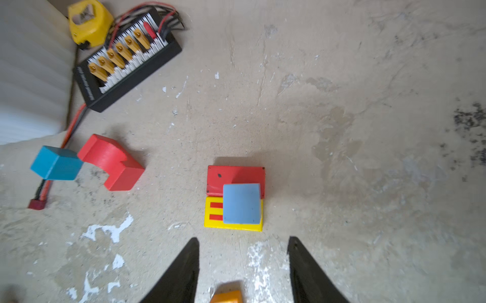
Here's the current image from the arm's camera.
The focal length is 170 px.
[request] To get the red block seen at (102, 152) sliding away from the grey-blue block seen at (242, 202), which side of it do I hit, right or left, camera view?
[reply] Right
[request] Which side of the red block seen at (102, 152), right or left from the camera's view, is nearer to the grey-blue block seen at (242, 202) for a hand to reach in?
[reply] Right
